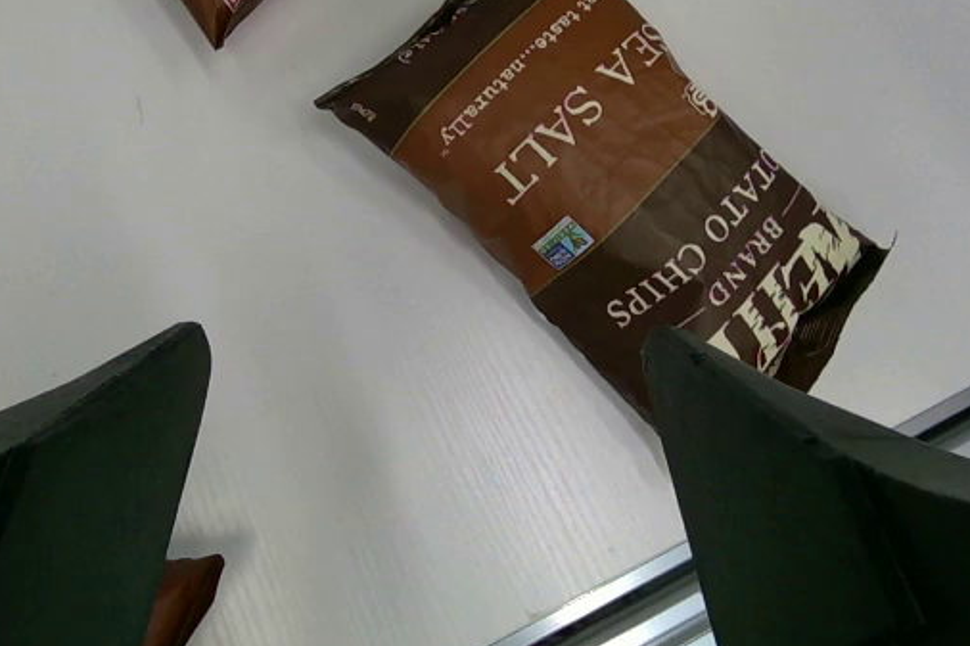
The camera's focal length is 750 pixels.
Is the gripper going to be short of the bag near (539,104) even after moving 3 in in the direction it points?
yes

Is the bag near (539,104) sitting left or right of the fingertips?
right

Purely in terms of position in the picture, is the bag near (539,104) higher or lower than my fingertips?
higher

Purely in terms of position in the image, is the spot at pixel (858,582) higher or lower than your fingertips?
lower

